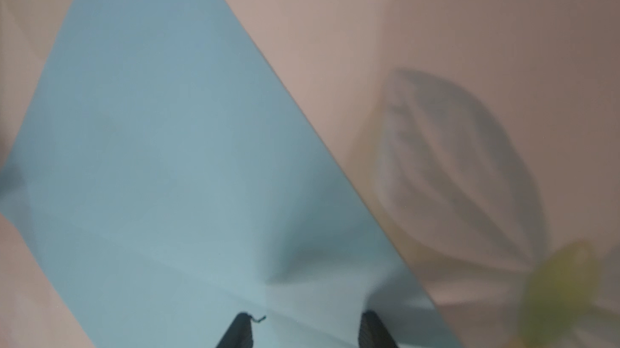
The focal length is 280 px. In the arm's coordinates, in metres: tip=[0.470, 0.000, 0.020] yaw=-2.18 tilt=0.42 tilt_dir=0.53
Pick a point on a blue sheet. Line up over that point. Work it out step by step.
Blue sheet: at (170, 158)
Spot straight below the gripper: (318, 299)
Gap right in the image ≈ -0.064 m
Gap up in the image ≈ 0.043 m
Image right, in the arm's axes = (cos(yaw), sin(yaw)) = (cos(-2.18), sin(-2.18)) = (-0.572, -0.820)
Image up, in the arm's axes = (-sin(yaw), cos(yaw)) = (0.820, -0.572)
Move = gap right × image right + gap up × image up = -0.064 × (-0.572, -0.820) + 0.043 × (0.820, -0.572) = (0.072, 0.028) m
Target = tip + move = (0.470, 0.000) + (0.072, 0.028) = (0.542, 0.028) m
Distance to move = √(0.072² + 0.028²) = 0.077 m
Lined up before moving (within 0.02 m)? 0.077 ≥ 0.02, so no
